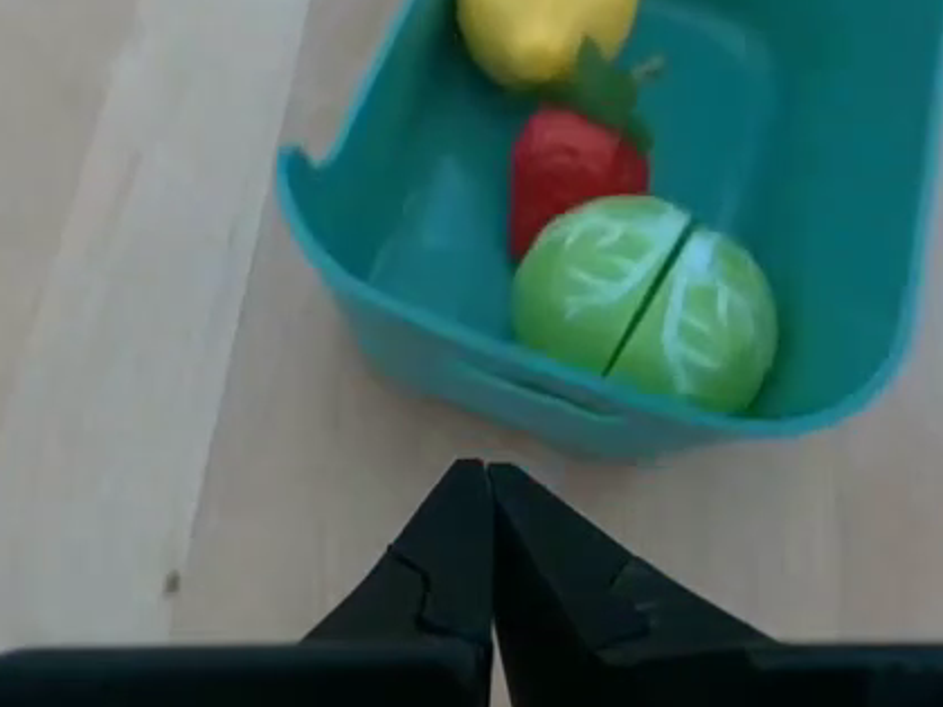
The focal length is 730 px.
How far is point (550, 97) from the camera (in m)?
0.166
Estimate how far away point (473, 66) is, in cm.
18.5
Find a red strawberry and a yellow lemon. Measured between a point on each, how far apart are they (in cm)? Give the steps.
Red strawberry: at (579, 154), depth: about 15.3 cm
Yellow lemon: at (534, 5), depth: about 15.8 cm
Difference across the image: about 3.5 cm
Depth difference = 15.8 - 15.3 = 0.5 cm
Total distance = sqrt(difference across the image^2 + depth difference^2) = sqrt(3.5^2 + 0.5^2) = 3.5 cm
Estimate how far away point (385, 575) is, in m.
0.071
